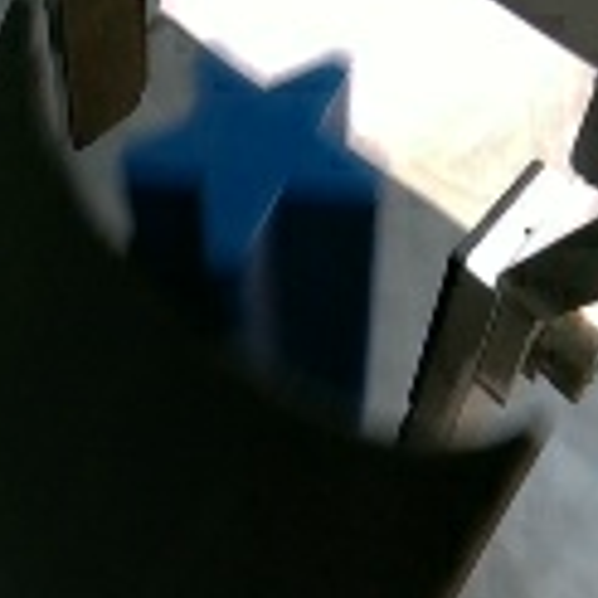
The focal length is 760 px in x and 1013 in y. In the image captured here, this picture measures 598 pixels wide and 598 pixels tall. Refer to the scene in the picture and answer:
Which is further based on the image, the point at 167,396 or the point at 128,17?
the point at 128,17

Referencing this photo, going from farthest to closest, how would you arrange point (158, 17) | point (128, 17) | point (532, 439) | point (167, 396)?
point (158, 17) > point (128, 17) > point (167, 396) > point (532, 439)

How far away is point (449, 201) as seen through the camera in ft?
1.962

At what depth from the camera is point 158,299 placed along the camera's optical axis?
0.121 metres

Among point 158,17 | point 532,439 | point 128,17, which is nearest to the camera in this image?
point 532,439

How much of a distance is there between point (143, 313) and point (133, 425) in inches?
0.54

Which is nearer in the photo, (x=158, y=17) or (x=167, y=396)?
(x=167, y=396)

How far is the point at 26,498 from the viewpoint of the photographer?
0.125 meters

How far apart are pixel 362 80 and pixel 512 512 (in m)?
0.368

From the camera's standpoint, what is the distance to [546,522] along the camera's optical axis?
1.166 feet

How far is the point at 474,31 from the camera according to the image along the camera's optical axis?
2.064 ft

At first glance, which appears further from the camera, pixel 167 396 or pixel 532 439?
pixel 167 396

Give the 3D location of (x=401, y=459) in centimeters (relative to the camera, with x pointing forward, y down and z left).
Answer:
(9.9, 1.6, -1.3)

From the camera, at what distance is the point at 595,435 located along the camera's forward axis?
1.290 ft

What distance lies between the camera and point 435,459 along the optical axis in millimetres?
97

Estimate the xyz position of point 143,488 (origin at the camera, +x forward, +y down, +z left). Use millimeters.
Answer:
(115, 22, 24)

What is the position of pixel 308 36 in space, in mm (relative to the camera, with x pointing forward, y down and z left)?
(691, -170, -6)

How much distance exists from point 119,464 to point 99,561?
0.47 inches

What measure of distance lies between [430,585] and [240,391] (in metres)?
0.034

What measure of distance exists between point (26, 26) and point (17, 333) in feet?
0.157

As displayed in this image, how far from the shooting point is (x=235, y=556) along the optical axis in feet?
0.347

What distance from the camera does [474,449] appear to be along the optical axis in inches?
3.78

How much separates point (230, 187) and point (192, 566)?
44mm
